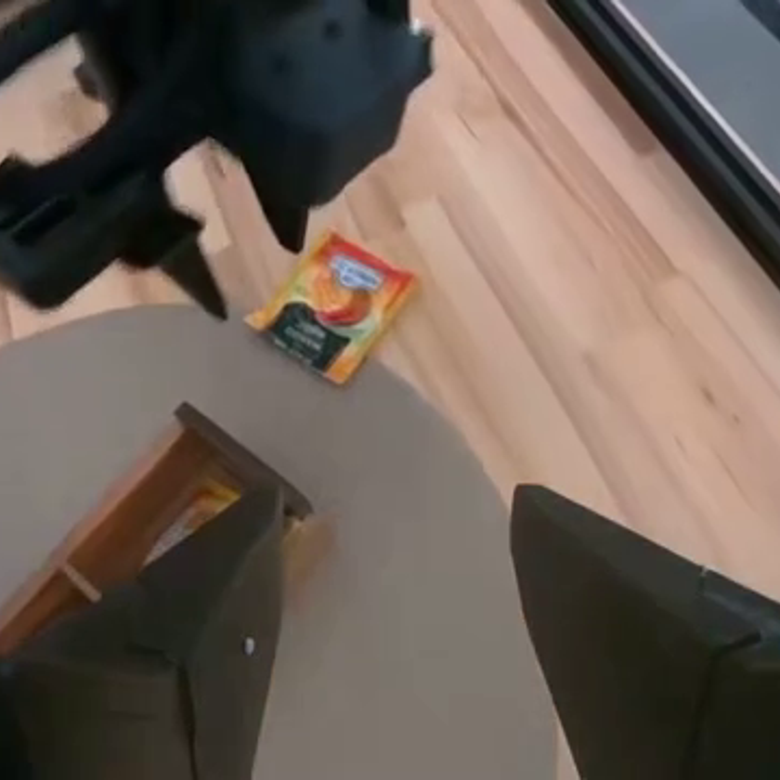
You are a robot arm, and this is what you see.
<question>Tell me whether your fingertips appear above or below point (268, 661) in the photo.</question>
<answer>In the photo, the fingertips are above point (268, 661).</answer>
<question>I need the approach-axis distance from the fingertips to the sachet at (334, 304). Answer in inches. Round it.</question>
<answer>Looks like 11 in.</answer>
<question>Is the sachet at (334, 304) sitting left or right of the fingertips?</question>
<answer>left</answer>
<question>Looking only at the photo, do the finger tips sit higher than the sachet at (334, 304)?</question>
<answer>No.</answer>
